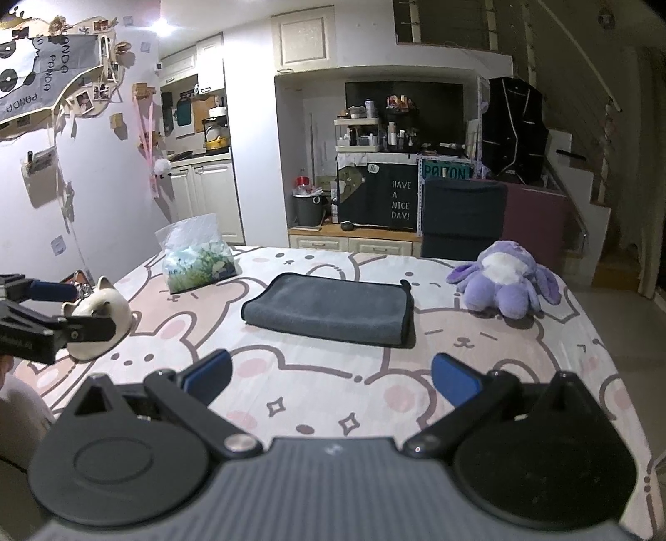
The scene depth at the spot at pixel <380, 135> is 212 cm.
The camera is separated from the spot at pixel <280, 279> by 69 cm.
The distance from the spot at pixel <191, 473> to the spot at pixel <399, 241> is 234 cm.
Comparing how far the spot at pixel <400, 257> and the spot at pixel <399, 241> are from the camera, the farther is the spot at pixel <399, 241>.
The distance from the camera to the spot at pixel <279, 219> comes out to 251 cm.
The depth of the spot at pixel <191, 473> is 4 cm.
